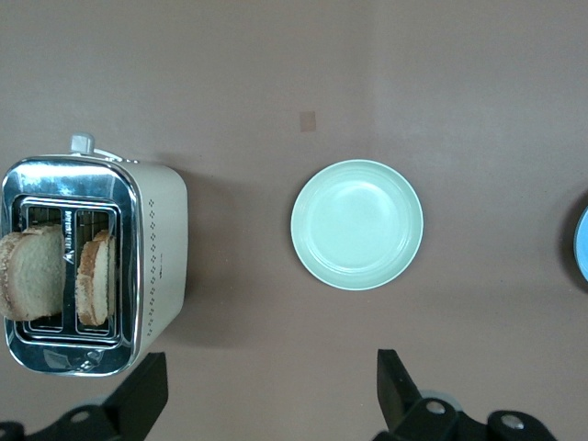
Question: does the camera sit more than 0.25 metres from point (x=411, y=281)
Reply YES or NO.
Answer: YES.

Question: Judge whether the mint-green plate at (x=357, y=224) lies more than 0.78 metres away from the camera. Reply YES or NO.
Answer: NO.

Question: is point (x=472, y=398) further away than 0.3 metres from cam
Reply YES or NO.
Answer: YES.

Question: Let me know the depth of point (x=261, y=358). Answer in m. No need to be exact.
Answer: 0.59

